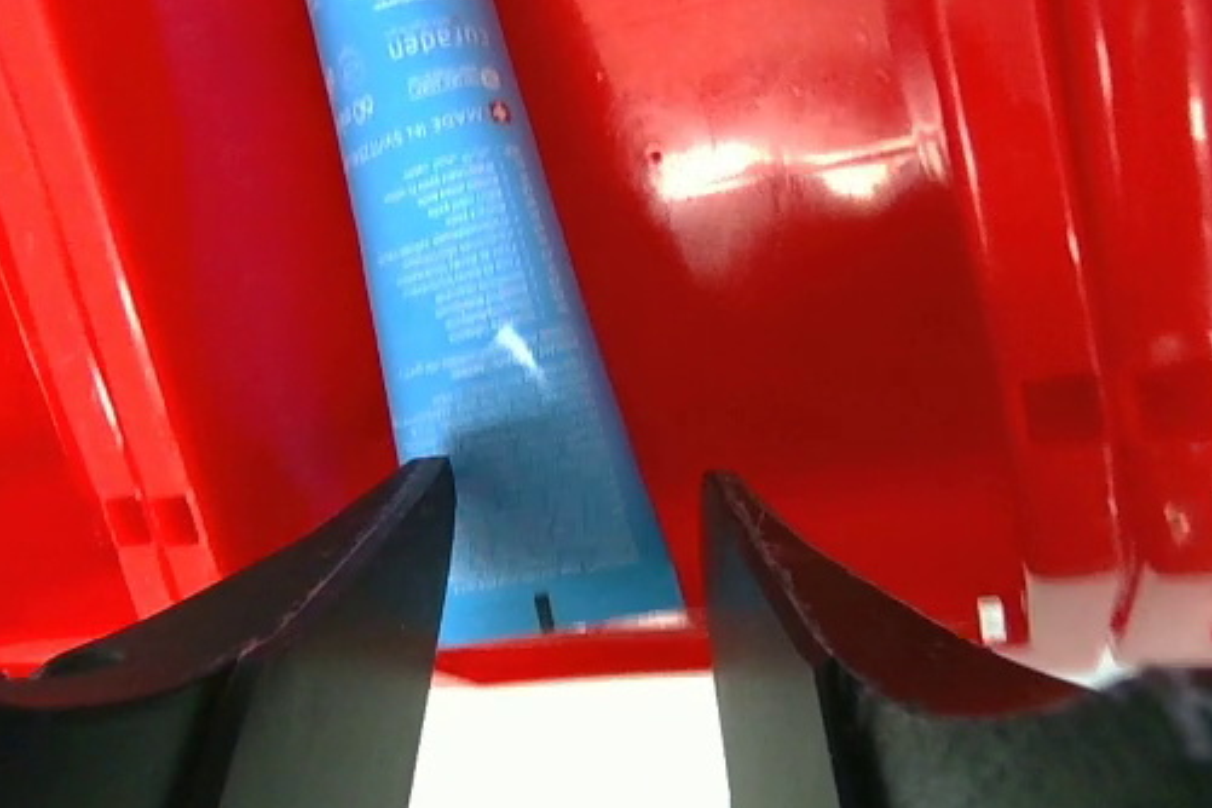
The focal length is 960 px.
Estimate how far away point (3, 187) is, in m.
0.13
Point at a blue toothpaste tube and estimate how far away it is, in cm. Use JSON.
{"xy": [494, 373], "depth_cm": 15.0}
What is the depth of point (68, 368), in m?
0.13
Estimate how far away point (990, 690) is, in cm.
6.8
